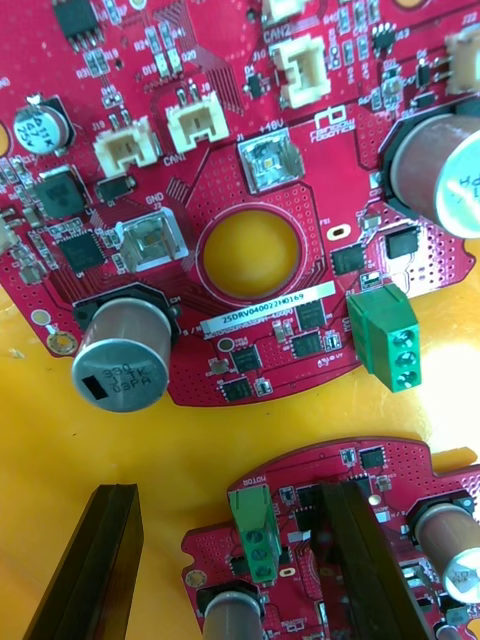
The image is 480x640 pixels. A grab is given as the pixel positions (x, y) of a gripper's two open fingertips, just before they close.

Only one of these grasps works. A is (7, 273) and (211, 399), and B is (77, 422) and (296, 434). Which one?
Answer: A

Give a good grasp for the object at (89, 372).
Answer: [[21, 316], [223, 357]]

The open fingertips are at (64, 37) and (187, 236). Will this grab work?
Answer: Yes

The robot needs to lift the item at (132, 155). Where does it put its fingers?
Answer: [[122, 24], [193, 220]]

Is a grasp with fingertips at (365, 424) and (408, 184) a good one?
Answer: No

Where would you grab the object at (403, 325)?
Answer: [[300, 337], [449, 317]]

